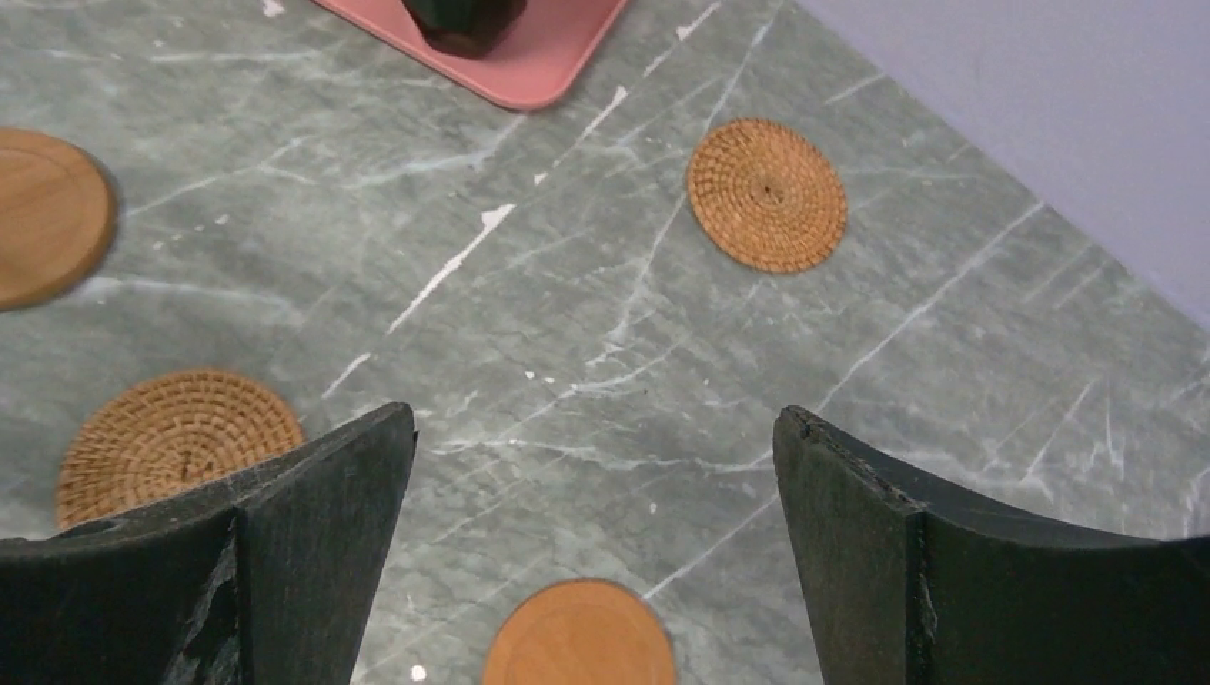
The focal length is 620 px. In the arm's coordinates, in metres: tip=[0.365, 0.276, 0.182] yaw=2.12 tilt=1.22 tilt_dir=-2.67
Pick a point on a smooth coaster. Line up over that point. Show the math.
Smooth coaster: at (56, 199)
Spot straight below the gripper: (534, 489)
Error right in the picture ~ -0.232 m
Error up in the picture ~ 0.125 m
Picture right, in the arm's axes = (cos(yaw), sin(yaw)) = (cos(2.12), sin(2.12)) = (-0.522, 0.853)
Picture up, in the arm's axes = (-sin(yaw), cos(yaw)) = (-0.853, -0.522)
Move = error right * picture right + error up * picture up = -0.232 * (-0.522, 0.853) + 0.125 * (-0.853, -0.522) = (0.014, -0.263) m
New position = tip + move = (0.365, 0.276) + (0.014, -0.263) = (0.379, 0.013) m
Distance to move = sqrt(0.014**2 + (-0.263)**2) = 0.263 m
Lined up before moving (within 0.02 m)? 0.263 >= 0.02, so no
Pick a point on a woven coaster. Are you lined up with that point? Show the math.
Woven coaster: at (766, 191)
Spot straight below the gripper: (534, 489)
Error right in the picture ~ 0.135 m
Error up in the picture ~ 0.184 m
Picture right, in the arm's axes = (cos(yaw), sin(yaw)) = (cos(2.12), sin(2.12)) = (-0.522, 0.853)
Picture up, in the arm's axes = (-sin(yaw), cos(yaw)) = (-0.853, -0.522)
Move = error right * picture right + error up * picture up = 0.135 * (-0.522, 0.853) + 0.184 * (-0.853, -0.522) = (-0.227, 0.019) m
New position = tip + move = (0.365, 0.276) + (-0.227, 0.019) = (0.138, 0.295) m
Distance to move = sqrt((-0.227)**2 + 0.019**2) = 0.228 m
Lined up (within 0.02 m)? 0.228 >= 0.02, so no
